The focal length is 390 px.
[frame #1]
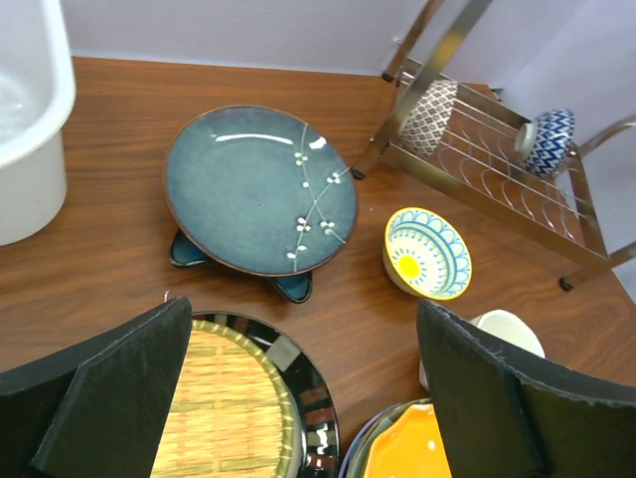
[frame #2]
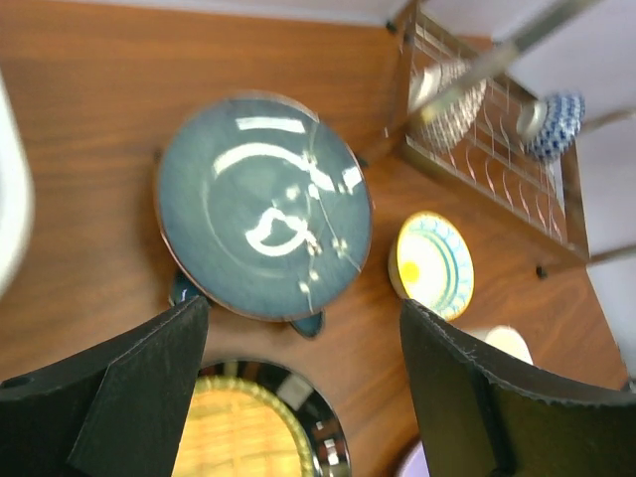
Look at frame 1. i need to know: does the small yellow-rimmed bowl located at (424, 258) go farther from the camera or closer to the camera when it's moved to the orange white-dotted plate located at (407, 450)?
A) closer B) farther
A)

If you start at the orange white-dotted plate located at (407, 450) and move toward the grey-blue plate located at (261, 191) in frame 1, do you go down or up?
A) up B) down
A)

